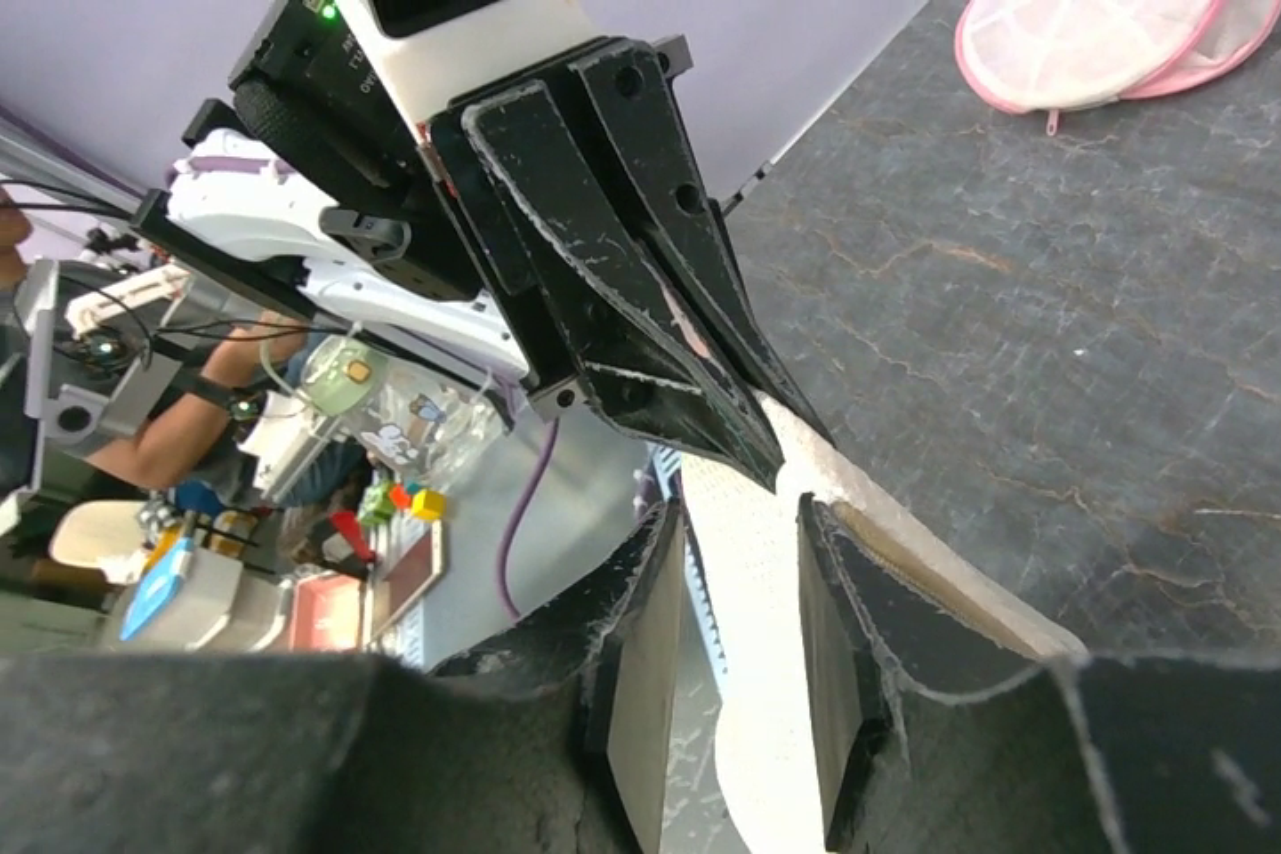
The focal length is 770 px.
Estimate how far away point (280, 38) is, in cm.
22.3
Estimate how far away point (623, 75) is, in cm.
19.6
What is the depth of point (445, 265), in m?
0.323
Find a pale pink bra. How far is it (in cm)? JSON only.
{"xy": [1054, 54], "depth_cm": 46.0}
